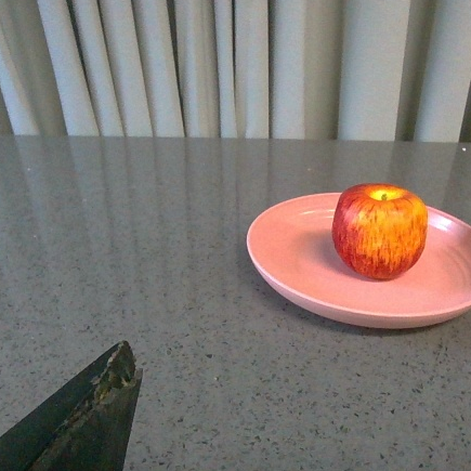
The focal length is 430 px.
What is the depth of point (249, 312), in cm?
30.5
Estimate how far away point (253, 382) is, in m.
0.247
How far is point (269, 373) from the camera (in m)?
0.254
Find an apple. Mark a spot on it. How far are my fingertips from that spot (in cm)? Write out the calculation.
Where the fingertips would meet: pixel (307, 347), depth ≈ 10.2 cm
Apple: pixel (381, 218), depth ≈ 30.2 cm
Ahead = object depth − fingertip depth = 30.2 − 10.2 = 20.0 cm
Right of the fingertips ≈ 7.0 cm
Down from the fingertips ≈ -4.8 cm
Total distance = √(ahead² + right² + down²) = √(20.0² + 7.0² + (-4.8)²) = 21.7 cm
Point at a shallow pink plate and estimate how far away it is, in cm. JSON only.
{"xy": [456, 272], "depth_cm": 34.0}
